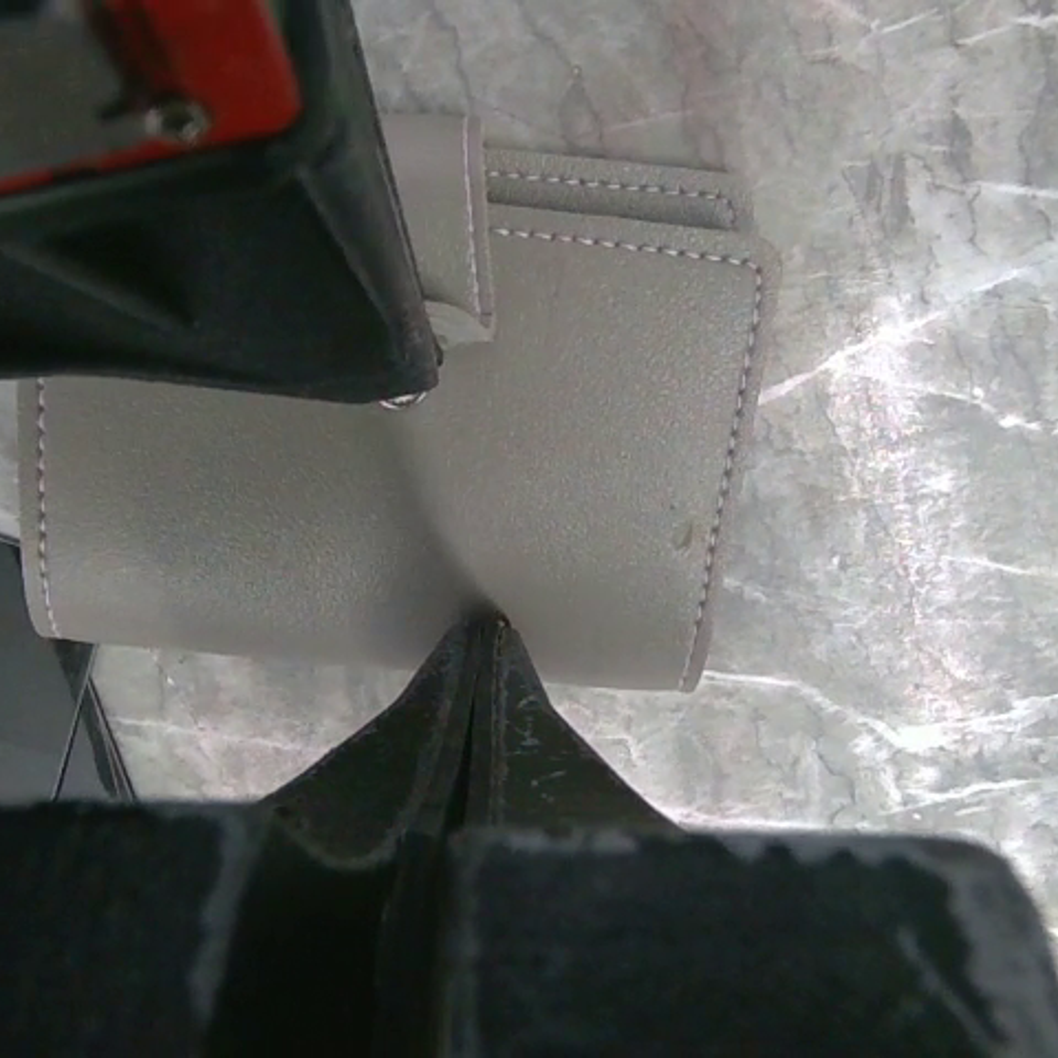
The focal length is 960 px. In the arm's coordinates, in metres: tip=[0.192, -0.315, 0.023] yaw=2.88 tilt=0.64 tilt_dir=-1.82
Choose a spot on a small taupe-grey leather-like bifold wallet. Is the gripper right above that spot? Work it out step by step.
Small taupe-grey leather-like bifold wallet: pixel (278, 527)
Where the gripper would land: (492, 616)
Gap right in the picture ~ -0.031 m
Gap up in the picture ~ 0.019 m
Picture right, in the arm's axes = (cos(yaw), sin(yaw)) = (cos(2.88), sin(2.88)) = (-0.966, 0.259)
Picture up, in the arm's axes = (-sin(yaw), cos(yaw)) = (-0.259, -0.966)
Move = gap right * picture right + gap up * picture up = -0.031 * (-0.966, 0.259) + 0.019 * (-0.259, -0.966) = (0.025, -0.026) m
New position = tip + move = (0.192, -0.315) + (0.025, -0.026) = (0.217, -0.341) m
Distance to move = sqrt(0.025**2 + (-0.026)**2) = 0.036 m
Lined up (within 0.02 m)? 0.036 >= 0.02, so no
